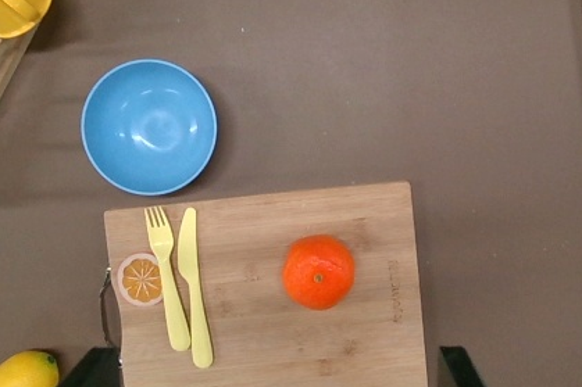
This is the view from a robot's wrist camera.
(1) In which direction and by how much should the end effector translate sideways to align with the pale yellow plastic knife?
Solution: 12.5 cm left
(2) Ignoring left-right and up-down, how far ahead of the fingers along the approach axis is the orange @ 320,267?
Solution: 35.1 cm
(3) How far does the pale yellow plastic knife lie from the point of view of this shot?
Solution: 57.6 cm
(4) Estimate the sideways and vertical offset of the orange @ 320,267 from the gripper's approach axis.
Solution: 1.5 cm right, 7.6 cm down
